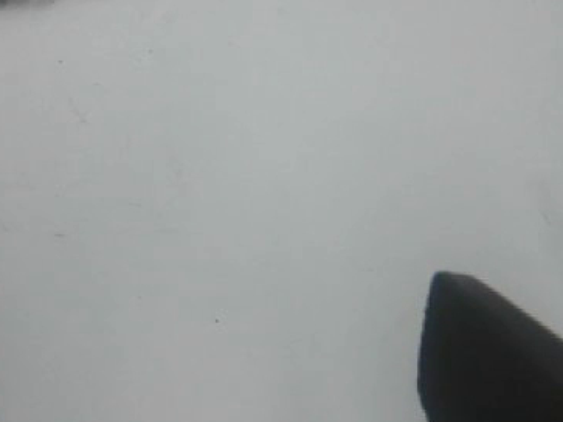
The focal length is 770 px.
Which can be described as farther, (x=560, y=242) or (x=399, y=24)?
(x=399, y=24)

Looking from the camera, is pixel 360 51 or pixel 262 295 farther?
pixel 360 51

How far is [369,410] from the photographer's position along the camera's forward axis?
0.376 metres

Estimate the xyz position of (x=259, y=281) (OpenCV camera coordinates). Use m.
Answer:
(-0.011, 0.036, 0.407)

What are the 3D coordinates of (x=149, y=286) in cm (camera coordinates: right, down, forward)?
(-6.8, 3.9, 40.0)

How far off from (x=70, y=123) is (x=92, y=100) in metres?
0.022

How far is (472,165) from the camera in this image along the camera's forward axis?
0.463 m

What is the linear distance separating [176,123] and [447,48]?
0.619 feet

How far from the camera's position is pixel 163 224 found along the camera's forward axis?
1.380 ft

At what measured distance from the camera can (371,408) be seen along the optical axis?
1.236ft

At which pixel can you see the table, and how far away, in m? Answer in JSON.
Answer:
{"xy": [328, 20], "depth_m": 0.522}

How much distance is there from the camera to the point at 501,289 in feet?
1.374

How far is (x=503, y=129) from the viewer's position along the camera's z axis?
0.480 metres

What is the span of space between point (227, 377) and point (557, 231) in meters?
0.198

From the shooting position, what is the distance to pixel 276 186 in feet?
1.445

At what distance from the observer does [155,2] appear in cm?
51.9

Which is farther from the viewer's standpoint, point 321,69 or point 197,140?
point 321,69

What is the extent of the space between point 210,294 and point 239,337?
27 millimetres
